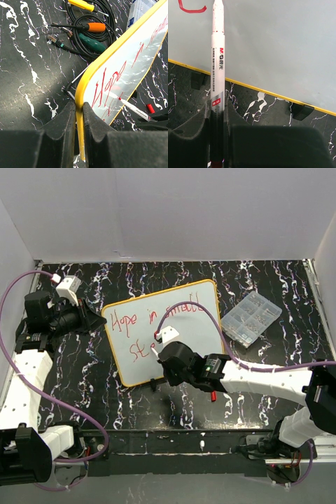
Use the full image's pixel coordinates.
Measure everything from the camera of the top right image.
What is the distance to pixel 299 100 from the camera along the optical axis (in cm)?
20.7

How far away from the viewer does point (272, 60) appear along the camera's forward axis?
0.15 meters

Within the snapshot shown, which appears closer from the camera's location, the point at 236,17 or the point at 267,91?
the point at 236,17

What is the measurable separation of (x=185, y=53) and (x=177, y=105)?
0.312ft

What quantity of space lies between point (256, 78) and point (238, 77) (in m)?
0.02

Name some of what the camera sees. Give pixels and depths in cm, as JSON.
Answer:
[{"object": "white red-ink marker", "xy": [217, 52], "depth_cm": 10.5}]

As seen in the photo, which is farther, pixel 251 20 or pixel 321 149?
pixel 251 20

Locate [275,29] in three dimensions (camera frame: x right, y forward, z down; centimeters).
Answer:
(1.8, 12.5, -4.3)

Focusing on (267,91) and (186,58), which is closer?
(186,58)

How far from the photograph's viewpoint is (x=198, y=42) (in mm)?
152

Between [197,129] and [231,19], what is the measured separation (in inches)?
3.60

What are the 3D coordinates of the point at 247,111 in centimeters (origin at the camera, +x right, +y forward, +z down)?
(-0.8, 23.3, 4.2)

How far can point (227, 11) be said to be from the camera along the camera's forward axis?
0.12 metres

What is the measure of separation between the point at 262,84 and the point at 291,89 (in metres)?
0.03

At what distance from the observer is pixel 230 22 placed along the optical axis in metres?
0.13

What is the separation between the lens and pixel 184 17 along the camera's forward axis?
0.13 m

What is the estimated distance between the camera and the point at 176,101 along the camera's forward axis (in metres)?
0.22

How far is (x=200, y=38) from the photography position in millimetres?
147
